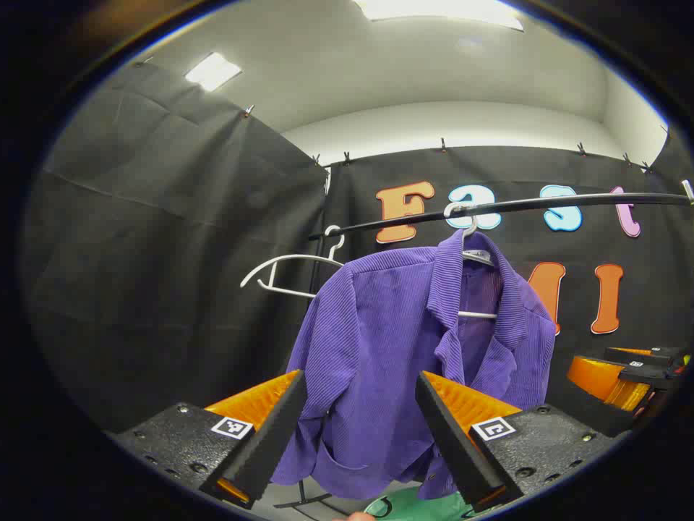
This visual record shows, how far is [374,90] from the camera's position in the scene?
165.8 cm

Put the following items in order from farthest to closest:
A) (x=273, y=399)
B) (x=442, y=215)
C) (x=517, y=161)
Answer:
(x=517, y=161), (x=442, y=215), (x=273, y=399)

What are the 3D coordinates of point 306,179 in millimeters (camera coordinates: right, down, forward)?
(-220, -491, 1154)

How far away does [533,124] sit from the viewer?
111.1 centimetres

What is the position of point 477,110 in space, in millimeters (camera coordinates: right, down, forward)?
(1127, -1555, 1404)

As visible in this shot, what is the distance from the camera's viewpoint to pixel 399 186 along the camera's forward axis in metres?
1.05

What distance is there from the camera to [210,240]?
0.69 m

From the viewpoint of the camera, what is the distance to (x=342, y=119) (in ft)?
7.02

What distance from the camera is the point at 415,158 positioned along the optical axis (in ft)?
3.42

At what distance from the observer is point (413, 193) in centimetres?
100.2

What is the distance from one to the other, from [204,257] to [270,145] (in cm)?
66.2

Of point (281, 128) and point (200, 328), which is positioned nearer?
point (200, 328)

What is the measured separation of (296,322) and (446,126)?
78.71 inches

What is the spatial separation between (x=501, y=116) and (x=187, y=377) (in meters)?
2.69

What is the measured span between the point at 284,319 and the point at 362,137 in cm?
192.9

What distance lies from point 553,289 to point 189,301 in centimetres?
123.6

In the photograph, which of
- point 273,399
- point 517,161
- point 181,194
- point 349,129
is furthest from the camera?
point 349,129

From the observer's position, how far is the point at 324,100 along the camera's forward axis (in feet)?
6.05

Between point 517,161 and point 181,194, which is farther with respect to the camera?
point 517,161

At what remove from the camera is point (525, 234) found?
2.288 ft

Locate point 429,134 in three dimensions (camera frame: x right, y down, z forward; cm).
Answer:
(66.7, -122.1, 159.7)

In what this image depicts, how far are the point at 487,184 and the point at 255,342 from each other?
47.65 inches
